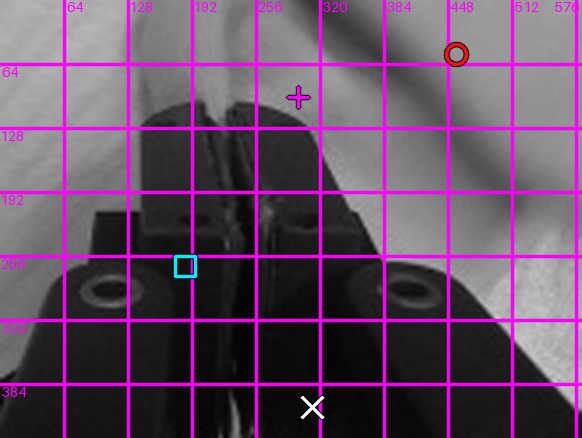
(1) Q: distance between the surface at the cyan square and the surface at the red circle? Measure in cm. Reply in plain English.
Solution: Best guess: 6.2 cm.
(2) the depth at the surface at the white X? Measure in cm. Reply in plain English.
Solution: Approximately 8.0 cm.
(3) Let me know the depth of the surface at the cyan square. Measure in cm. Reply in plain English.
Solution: 7.5 cm or so.
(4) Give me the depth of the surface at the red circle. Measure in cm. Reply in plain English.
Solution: The camera is 11.7 cm from the surface at the red circle.
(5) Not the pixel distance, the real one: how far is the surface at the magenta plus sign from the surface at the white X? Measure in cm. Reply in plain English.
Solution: It comes to 4.7 cm.
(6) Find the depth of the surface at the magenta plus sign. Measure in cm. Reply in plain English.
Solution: It's about 11.1 cm away.
